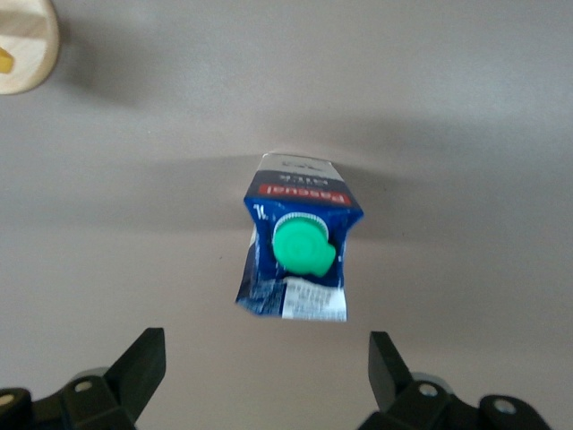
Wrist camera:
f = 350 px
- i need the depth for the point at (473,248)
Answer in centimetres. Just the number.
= 41.3
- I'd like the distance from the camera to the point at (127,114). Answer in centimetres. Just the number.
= 36.1
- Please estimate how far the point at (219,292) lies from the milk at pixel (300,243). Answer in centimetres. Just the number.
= 26.4
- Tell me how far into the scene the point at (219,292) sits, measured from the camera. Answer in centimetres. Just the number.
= 42.8
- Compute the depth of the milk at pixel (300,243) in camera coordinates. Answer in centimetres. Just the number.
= 19.3
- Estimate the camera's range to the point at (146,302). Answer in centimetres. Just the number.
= 43.2
